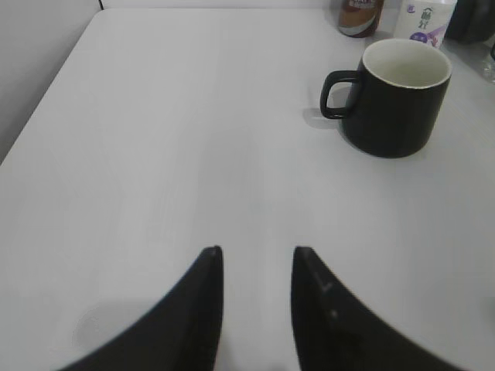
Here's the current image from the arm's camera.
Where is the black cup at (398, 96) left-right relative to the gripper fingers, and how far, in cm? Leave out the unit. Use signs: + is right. 13.0
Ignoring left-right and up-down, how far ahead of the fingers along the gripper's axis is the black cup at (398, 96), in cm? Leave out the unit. 24.0
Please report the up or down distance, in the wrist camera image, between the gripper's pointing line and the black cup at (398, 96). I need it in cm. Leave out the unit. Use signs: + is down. -1.4
